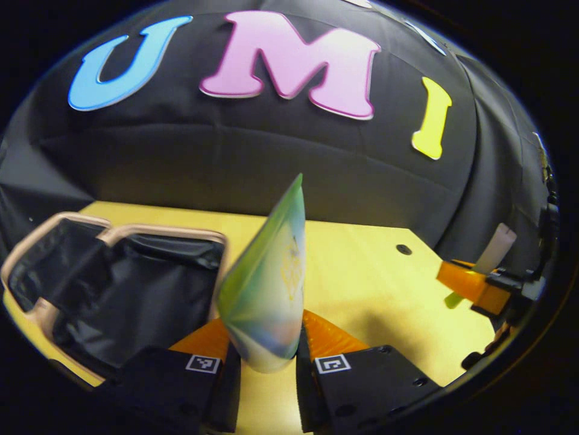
more distant: pixel (139, 318) or pixel (207, 280): pixel (207, 280)
distance from camera to pixel (174, 112) (centimetres): 27.9
camera range to pixel (320, 116) (centimetres): 33.8
Euclidean distance pixel (320, 116) to pixel (427, 286) (centimetres): 48.9
